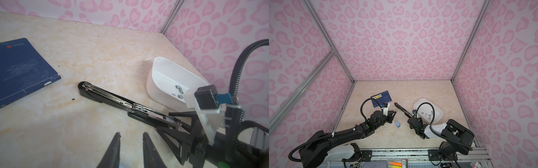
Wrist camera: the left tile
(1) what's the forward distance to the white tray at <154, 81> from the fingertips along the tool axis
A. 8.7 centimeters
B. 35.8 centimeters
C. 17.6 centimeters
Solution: C
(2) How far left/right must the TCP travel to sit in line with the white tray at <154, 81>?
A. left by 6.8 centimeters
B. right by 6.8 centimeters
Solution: B
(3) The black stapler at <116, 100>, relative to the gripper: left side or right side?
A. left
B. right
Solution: A
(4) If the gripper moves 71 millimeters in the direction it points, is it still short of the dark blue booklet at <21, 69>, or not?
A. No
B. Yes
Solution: B
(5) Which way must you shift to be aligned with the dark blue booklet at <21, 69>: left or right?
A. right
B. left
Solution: B
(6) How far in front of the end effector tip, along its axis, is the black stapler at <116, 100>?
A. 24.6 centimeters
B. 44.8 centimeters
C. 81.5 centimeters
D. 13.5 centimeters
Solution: D
